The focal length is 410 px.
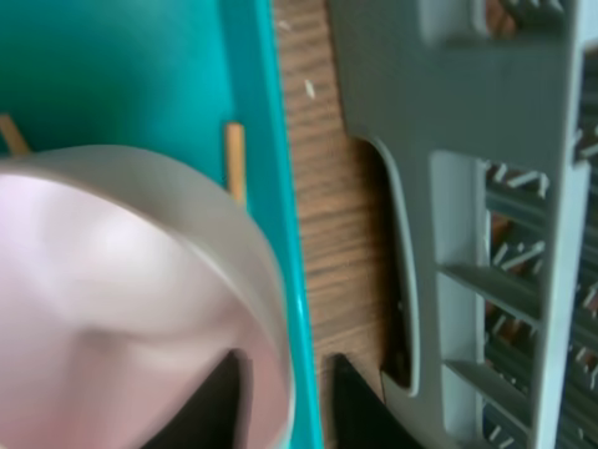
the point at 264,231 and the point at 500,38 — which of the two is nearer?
the point at 500,38

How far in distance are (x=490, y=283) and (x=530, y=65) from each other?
0.259 ft

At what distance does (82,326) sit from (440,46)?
0.155 m

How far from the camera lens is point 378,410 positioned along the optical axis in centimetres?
6.5

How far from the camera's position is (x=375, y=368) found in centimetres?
25.6

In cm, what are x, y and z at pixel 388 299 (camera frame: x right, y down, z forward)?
(5.2, 4.4, 23.8)

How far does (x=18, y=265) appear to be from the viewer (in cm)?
13.0

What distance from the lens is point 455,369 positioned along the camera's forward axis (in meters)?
0.183

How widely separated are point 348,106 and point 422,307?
0.097 m

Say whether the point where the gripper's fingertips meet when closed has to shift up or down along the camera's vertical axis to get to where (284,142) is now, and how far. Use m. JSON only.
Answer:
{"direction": "up", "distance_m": 0.067}

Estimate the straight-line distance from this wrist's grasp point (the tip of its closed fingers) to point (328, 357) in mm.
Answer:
149

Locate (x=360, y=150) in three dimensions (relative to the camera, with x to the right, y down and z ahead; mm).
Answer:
(30, -36, 197)

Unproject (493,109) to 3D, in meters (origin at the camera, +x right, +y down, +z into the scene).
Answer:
(0.055, -0.033, 0.116)

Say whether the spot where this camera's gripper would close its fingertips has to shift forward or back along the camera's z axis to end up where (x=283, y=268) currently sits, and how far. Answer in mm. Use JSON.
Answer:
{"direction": "forward", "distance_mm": 91}

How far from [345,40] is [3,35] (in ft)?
0.395

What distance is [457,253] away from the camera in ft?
0.520

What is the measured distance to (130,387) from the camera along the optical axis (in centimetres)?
14.9

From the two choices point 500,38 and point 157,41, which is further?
point 157,41

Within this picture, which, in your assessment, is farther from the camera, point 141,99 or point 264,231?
point 264,231

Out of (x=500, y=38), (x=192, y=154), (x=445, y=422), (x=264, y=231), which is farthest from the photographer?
(x=445, y=422)

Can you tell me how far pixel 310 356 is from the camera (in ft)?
0.679

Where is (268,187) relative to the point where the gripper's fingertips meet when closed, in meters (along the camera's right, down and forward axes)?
(-0.009, -0.049, 0.077)

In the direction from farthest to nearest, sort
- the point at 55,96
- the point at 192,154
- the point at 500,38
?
1. the point at 192,154
2. the point at 55,96
3. the point at 500,38

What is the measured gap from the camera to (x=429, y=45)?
12.7 centimetres

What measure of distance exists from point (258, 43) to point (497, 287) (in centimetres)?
12.3

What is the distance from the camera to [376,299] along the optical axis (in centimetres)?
23.5

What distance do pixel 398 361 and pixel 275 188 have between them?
148 mm
